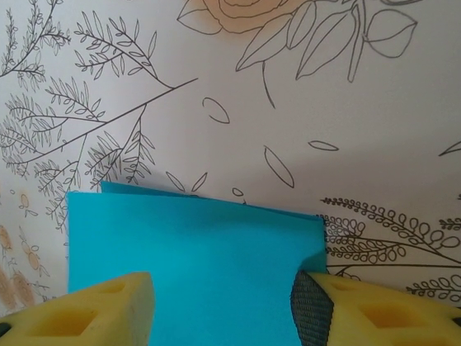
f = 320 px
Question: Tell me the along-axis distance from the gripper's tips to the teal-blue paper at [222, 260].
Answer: 0.010m.

